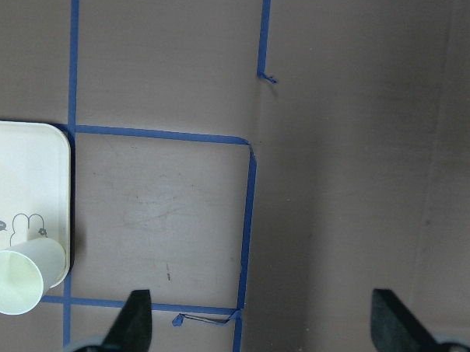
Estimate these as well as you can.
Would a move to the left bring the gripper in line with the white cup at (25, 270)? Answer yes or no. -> yes
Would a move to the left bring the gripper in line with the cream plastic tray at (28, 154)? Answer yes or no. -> yes
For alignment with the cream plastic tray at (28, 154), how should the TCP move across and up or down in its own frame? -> left 29.0 centimeters, then up 3.8 centimeters
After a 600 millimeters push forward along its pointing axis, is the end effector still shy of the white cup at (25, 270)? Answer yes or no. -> no
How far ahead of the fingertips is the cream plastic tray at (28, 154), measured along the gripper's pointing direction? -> 31.9 centimeters
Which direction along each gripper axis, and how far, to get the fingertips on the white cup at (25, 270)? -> left 29.8 centimeters, then down 11.7 centimeters, then forward 30.8 centimeters
